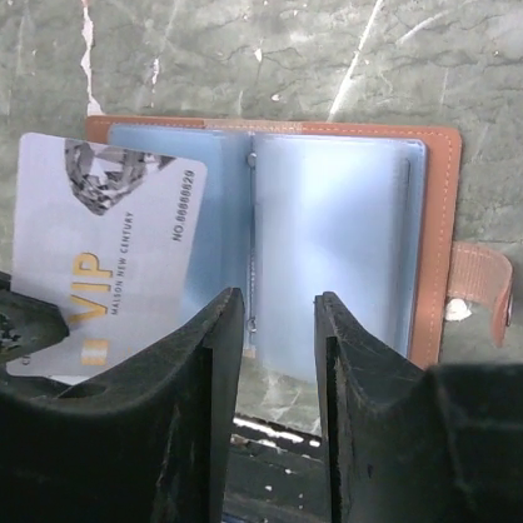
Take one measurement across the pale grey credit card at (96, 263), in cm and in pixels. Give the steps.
Real span: about 5.3 cm
Endpoints: (13, 252), (185, 276)
Span in the image = sqrt((185 - 13)^2 + (276 - 252)^2) = 174 px
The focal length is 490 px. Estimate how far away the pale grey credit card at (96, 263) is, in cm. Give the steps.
Distance from the camera = focal length * real span / span in the image = 490 * 5.3 / 174 = 14.9 cm
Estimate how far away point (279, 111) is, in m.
0.194
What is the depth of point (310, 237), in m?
0.190
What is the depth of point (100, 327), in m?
0.168
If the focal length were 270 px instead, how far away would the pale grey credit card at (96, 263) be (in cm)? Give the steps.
Distance from the camera = focal length * real span / span in the image = 270 * 5.3 / 174 = 8.2 cm
